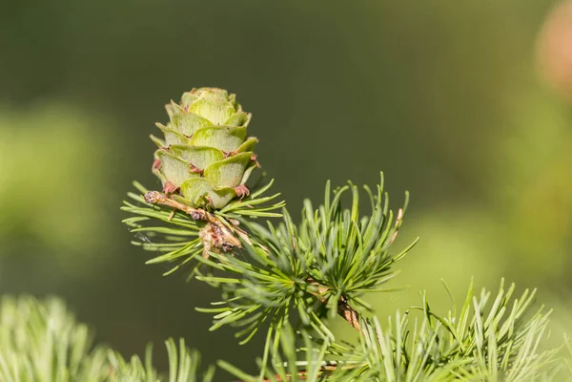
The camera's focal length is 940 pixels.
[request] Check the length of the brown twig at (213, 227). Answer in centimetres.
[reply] 2.4 cm
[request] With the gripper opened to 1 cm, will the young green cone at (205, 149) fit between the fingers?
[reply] No
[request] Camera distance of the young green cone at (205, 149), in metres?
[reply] 0.204 m
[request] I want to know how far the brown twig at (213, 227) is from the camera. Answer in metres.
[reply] 0.203 m
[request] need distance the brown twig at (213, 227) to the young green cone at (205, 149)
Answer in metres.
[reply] 0.017 m
